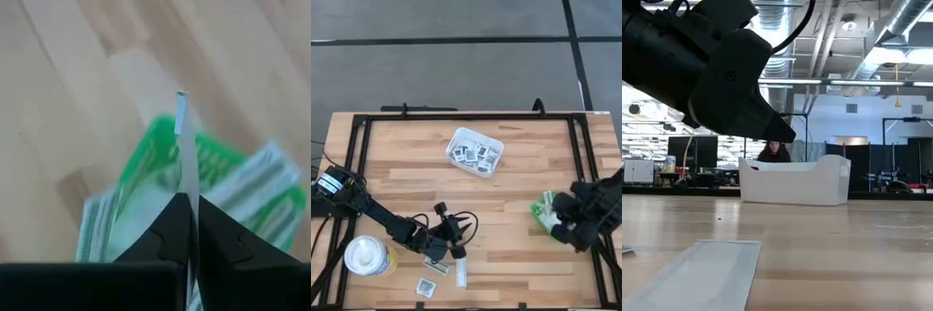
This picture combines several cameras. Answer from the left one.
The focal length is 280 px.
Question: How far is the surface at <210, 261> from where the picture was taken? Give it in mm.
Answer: 75 mm

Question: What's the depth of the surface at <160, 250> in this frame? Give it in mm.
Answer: 64 mm

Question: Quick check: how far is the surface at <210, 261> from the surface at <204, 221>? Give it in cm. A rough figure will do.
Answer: 1 cm

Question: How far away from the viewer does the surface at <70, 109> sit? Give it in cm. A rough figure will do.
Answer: 24 cm

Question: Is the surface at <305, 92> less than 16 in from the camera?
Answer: yes

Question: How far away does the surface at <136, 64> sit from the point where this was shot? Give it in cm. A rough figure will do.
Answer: 25 cm

